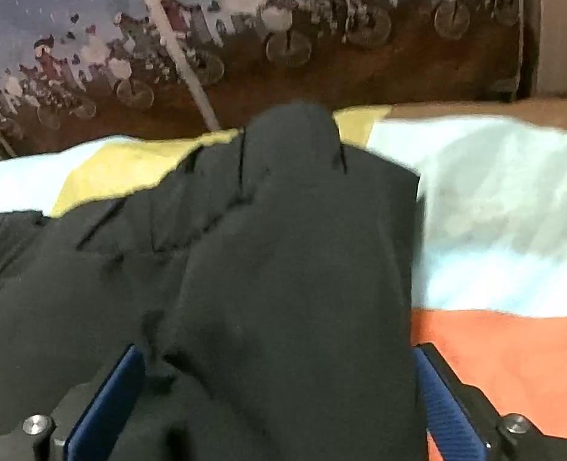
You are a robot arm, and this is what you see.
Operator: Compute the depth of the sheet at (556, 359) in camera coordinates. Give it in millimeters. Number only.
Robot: 153
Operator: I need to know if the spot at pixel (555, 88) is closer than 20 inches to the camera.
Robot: No.
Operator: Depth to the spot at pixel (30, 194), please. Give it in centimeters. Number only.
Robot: 37.6
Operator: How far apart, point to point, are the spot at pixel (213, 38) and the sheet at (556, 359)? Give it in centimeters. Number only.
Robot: 77.1
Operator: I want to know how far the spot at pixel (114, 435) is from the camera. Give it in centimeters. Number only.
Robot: 8.1
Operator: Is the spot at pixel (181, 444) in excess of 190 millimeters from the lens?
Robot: No.
